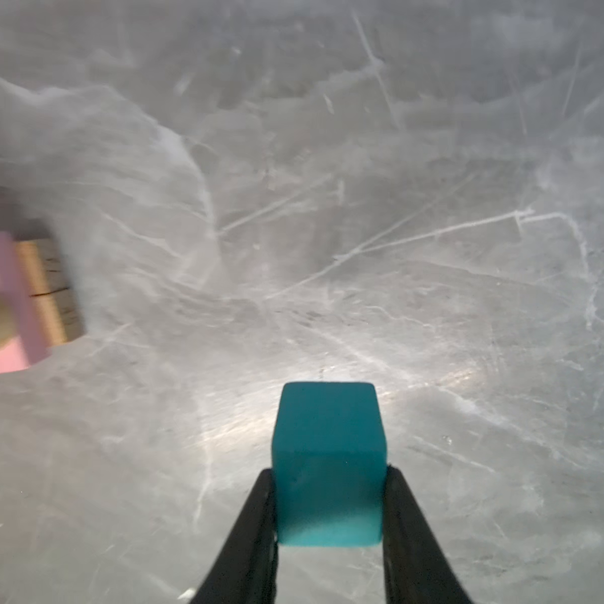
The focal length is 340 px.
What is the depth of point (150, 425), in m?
0.20
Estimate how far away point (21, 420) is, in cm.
19.9
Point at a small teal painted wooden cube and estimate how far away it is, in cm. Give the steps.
Pixel: (330, 437)
Edge pixels: (272, 464), (386, 464)
Size in pixels = 386 − 272 = 114 px
Actual size ≈ 2.8 cm
Distance from the camera = focal length × actual size ÷ size in pixels = 340 × 2.8 ÷ 114 = 8.4 cm
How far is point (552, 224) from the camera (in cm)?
16.7
